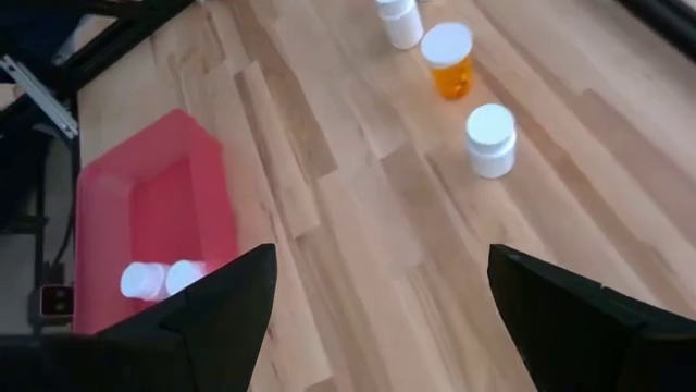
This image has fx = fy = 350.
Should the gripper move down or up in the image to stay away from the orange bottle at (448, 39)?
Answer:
Down
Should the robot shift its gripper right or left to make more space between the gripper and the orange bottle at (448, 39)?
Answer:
Left
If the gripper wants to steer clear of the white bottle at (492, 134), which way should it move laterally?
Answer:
Left
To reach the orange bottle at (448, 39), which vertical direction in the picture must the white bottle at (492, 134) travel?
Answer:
Up
